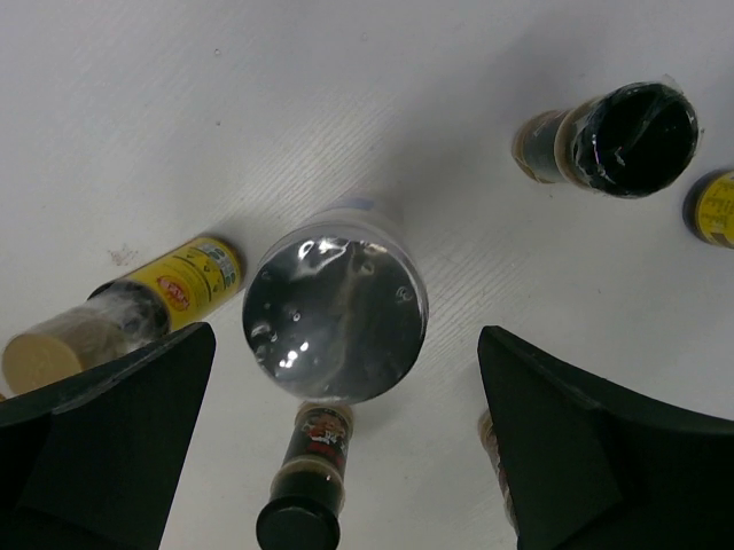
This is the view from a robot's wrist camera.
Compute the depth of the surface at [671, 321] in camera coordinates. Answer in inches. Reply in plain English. The surface at [671, 321] appears at a camera distance of 11.1 inches.
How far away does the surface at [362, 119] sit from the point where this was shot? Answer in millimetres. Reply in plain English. The distance between the lens and the surface at [362, 119] is 259 millimetres.
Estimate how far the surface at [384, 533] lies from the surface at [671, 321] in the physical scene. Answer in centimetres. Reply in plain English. A straight line from the surface at [671, 321] to the surface at [384, 533] would be 24.8 centimetres long.
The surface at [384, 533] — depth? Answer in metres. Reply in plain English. The camera is separated from the surface at [384, 533] by 0.334 metres.
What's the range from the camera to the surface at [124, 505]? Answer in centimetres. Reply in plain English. The surface at [124, 505] appears at a camera distance of 9.5 centimetres.
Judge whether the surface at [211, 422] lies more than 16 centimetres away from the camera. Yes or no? yes
